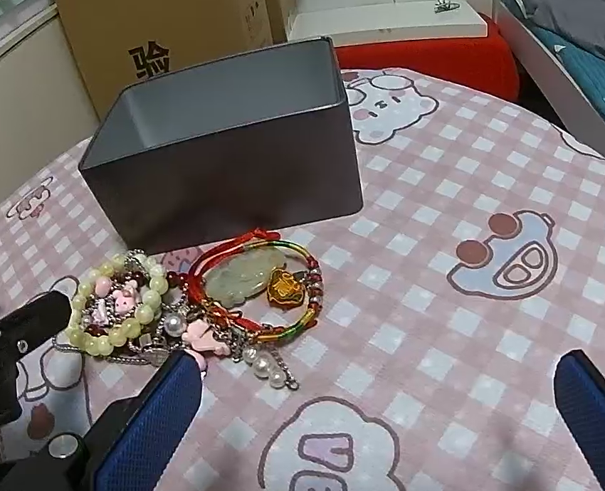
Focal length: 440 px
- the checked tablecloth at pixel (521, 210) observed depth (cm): 21.3
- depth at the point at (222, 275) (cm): 21.6
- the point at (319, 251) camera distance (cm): 22.4
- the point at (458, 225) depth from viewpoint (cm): 21.5
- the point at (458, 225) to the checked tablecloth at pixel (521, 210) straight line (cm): 3.7
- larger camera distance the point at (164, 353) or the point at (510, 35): point at (510, 35)
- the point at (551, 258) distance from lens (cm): 18.8
